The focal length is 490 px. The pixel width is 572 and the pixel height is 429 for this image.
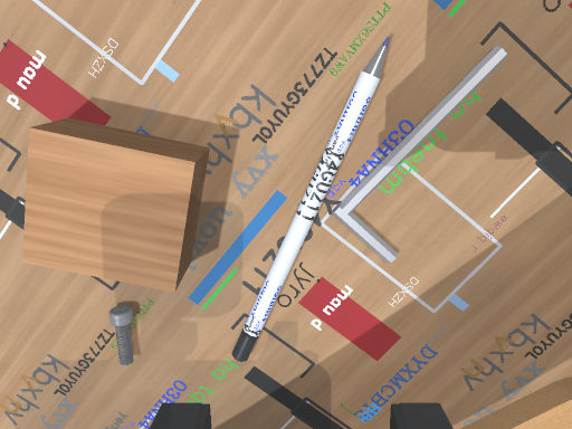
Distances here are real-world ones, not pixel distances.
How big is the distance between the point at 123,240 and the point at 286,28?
96 mm

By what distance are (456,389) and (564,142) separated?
0.379 ft

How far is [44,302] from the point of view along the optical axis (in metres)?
0.214

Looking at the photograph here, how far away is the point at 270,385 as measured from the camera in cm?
22.4

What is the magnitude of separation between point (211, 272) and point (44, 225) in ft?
0.220

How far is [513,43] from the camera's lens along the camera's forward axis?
0.178 metres

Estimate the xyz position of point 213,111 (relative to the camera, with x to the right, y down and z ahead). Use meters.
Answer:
(-0.027, -0.039, 0.188)

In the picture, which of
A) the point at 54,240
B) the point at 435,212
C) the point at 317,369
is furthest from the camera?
the point at 317,369

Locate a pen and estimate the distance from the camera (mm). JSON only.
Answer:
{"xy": [311, 202], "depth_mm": 190}

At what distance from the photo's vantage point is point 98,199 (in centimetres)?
17.0

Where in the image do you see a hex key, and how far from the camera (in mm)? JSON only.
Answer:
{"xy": [406, 150], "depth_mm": 186}

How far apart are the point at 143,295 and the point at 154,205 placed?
0.194 ft

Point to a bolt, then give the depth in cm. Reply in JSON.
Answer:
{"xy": [123, 332], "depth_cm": 21.0}

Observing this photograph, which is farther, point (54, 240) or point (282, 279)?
point (282, 279)

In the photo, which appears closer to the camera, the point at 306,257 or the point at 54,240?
the point at 54,240

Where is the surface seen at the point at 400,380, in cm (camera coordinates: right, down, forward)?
(5.1, 7.5, 22.2)

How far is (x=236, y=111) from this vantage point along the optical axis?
0.188m

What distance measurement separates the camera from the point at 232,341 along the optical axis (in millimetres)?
218

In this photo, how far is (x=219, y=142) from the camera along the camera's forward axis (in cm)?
19.2

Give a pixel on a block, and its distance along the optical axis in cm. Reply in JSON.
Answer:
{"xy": [112, 202], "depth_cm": 17.0}

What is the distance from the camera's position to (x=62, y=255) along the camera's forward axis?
0.176m
